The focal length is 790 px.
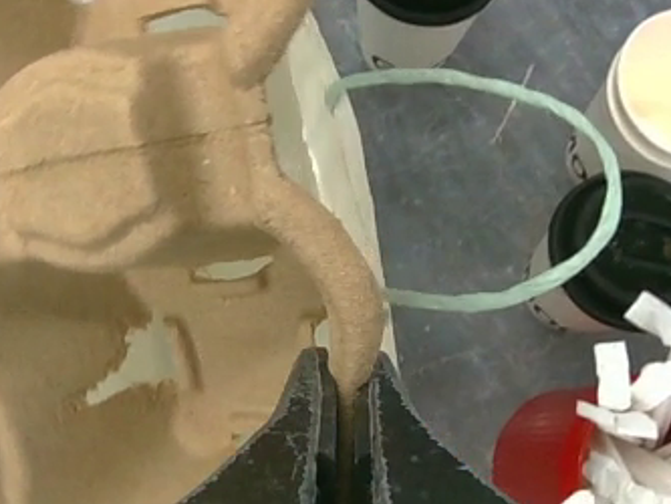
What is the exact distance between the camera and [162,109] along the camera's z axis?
13.0 cm

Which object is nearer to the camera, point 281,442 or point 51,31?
point 281,442

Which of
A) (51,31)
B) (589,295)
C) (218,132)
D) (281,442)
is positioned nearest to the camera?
(281,442)

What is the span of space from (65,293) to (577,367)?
1.354 ft

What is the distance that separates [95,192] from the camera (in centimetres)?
13.5

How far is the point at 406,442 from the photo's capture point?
3.93 inches

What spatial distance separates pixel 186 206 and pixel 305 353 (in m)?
0.035

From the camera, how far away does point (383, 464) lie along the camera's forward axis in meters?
0.093

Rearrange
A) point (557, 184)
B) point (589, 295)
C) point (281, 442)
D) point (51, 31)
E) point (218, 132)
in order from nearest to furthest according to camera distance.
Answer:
point (281, 442) < point (218, 132) < point (51, 31) < point (589, 295) < point (557, 184)

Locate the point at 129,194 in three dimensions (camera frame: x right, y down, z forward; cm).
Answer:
(-3.4, -1.0, 13.2)

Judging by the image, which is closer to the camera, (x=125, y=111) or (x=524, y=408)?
(x=125, y=111)

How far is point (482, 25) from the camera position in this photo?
0.570 meters

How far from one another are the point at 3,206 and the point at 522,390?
41.9 centimetres

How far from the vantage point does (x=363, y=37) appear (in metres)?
0.520

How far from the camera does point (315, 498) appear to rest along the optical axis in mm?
85

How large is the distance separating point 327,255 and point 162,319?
0.244 feet

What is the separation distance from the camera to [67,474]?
0.173m

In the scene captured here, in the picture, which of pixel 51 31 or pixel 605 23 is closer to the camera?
pixel 51 31

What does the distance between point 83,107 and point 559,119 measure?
1.550 ft

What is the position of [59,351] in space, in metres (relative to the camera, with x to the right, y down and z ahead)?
(-0.061, 0.022, 0.175)

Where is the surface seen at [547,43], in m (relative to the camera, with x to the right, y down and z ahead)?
(0.154, -0.151, 0.569)

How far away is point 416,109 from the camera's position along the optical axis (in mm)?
551
